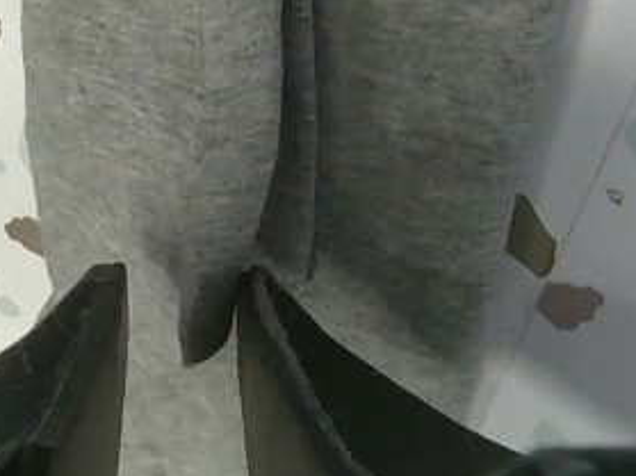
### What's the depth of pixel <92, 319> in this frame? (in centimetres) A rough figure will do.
I'd say 11 centimetres.

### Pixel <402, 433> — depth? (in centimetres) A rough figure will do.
It's about 8 centimetres away.

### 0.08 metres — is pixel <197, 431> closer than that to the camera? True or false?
false

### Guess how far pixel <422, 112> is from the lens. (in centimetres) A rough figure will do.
I'd estimate 14 centimetres.

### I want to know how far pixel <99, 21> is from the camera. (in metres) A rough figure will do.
Looks like 0.16 metres.

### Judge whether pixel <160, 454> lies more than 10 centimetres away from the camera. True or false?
true

